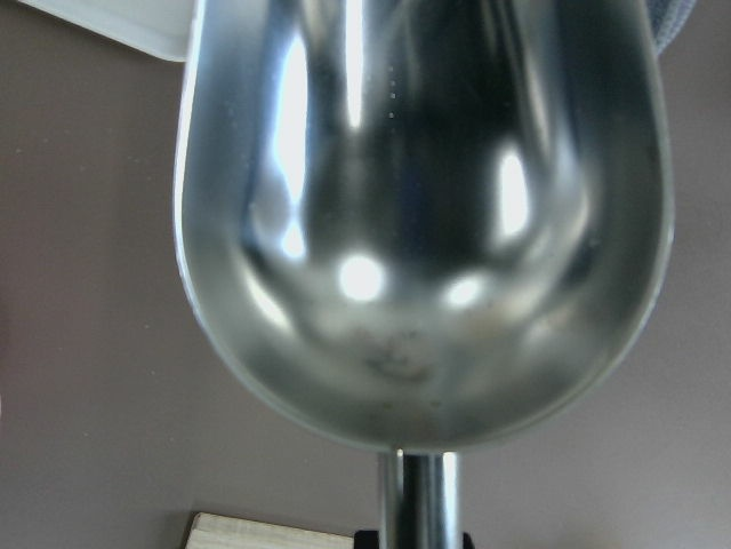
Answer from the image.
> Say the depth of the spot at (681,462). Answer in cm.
It's 45.6 centimeters away.
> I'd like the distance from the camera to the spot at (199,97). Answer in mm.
About 152 millimeters from the camera.
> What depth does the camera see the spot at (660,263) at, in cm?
Roughly 18.9 centimeters.
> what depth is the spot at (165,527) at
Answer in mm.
Somewhere near 450 millimeters.
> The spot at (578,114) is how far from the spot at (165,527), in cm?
roughly 46.0 centimeters
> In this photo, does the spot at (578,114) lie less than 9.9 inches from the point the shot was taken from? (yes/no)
Yes
